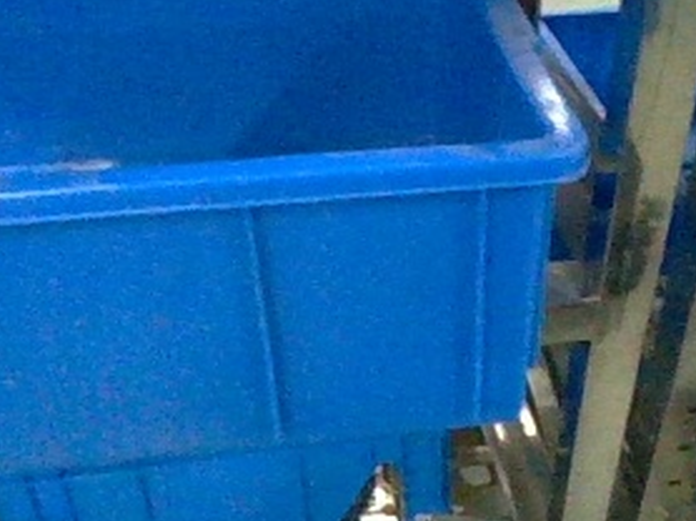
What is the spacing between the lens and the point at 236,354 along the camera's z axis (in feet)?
1.49

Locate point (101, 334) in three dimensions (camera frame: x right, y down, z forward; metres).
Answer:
(-0.104, 0.031, 0.450)

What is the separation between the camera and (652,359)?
47.0 cm

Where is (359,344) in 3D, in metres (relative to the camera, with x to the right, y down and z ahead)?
(0.006, 0.038, 0.464)

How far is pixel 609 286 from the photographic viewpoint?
0.54m

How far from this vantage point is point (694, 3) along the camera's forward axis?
1.807 feet

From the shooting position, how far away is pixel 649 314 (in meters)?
0.45

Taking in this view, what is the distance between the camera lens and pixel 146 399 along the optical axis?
46.2 centimetres

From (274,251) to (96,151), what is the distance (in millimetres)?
428

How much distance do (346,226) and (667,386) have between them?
0.624ft

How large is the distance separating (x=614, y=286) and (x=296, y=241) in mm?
190

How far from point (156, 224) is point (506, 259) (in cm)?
15.1

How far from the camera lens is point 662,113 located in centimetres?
57.5

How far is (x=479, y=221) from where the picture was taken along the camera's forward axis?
43.3 centimetres

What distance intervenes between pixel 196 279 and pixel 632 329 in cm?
19.7

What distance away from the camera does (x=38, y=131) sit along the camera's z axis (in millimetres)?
792

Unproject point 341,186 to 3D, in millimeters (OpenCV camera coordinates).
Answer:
(-2, -29, 403)
